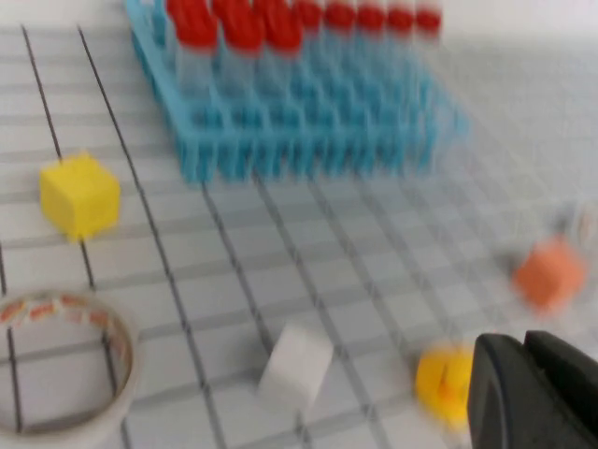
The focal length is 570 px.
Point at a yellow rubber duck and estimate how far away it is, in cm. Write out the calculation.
Pixel: (443, 378)
Edge pixels: (439, 419), (446, 348)
Size in the image = sqrt((446 - 439)^2 + (419 - 348)^2) = 71 px
Physical size: about 4.7 cm
Distance from the camera = focal length * physical size / size in the image = 570 * 4.7 / 71 = 37.7 cm
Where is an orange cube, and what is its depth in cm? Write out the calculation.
Pixel: (553, 273)
Edge pixels: (526, 297), (575, 253)
Size in the image = sqrt((575 - 526)^2 + (297 - 253)^2) = 66 px
Physical size: about 5.4 cm
Distance from the camera = focal length * physical size / size in the image = 570 * 5.4 / 66 = 46.6 cm
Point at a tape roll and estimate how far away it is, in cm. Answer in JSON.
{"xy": [34, 308], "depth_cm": 34.0}
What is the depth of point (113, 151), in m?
0.476
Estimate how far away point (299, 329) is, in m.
0.402
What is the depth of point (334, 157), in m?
0.513
